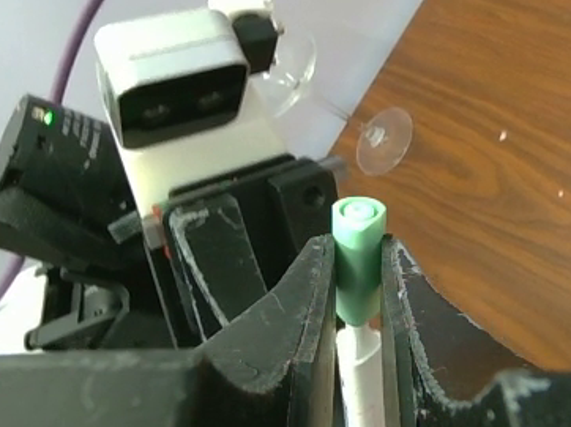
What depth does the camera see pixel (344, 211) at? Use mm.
approx. 142 mm
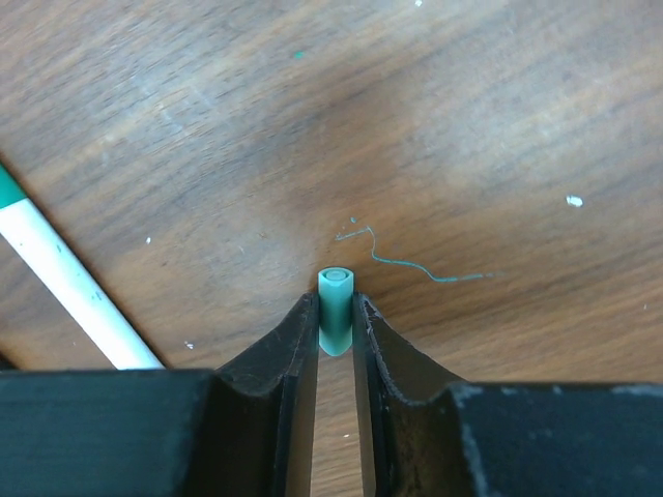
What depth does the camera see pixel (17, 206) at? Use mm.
approx. 137 mm
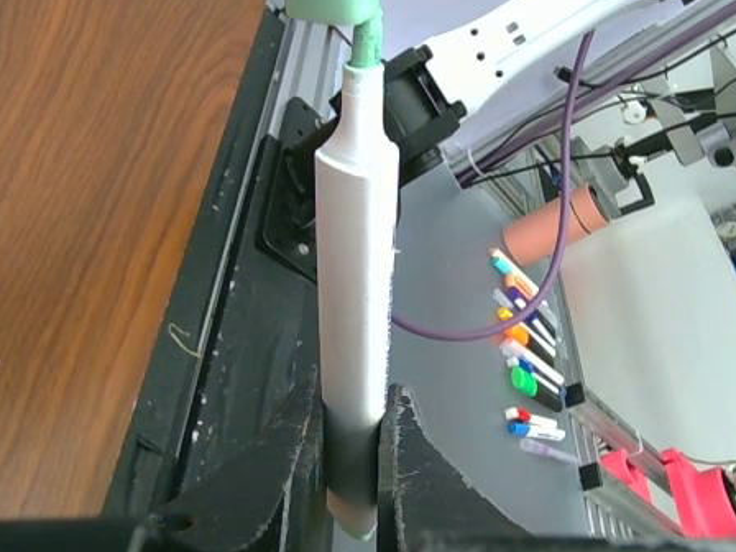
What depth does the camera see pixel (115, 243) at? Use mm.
approx. 379 mm
